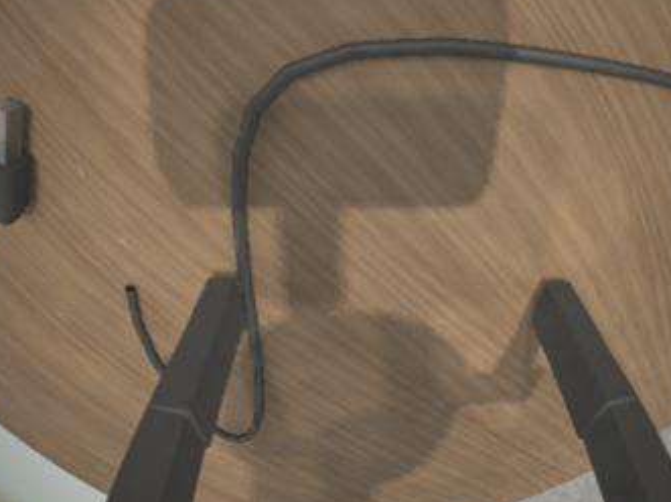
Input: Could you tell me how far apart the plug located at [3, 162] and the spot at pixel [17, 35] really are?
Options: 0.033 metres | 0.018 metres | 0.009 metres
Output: 0.033 metres
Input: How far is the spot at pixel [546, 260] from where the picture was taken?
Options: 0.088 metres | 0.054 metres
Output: 0.088 metres
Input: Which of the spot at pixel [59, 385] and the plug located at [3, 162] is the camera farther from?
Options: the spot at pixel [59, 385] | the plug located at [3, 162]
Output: the spot at pixel [59, 385]
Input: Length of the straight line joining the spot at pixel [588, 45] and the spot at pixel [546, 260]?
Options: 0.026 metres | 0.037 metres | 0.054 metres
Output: 0.054 metres
